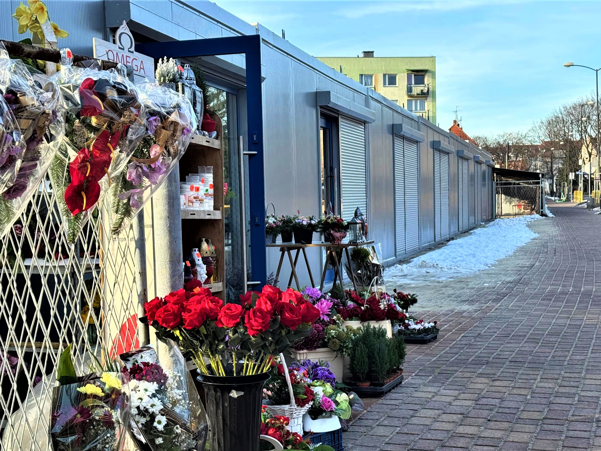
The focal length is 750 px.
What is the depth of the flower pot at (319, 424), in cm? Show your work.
Endpoints: (302, 422), (340, 424)
Real size ≈ 23.4 cm
Size in pixels = sqrt((340 - 302)^2 + (424 - 422)^2) = 38 px
Distance from the camera = focal length * real size / size in pixels = 750 * 23.4 / 38 = 461.8 cm
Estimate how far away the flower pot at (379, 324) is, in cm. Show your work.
Endpoints: (362, 326), (391, 323)
Real size ≈ 26.4 cm
Size in pixels = sqrt((391 - 362)^2 + (326 - 323)^2) = 29 px
Distance from the camera = focal length * real size / size in pixels = 750 * 26.4 / 29 = 682.8 cm
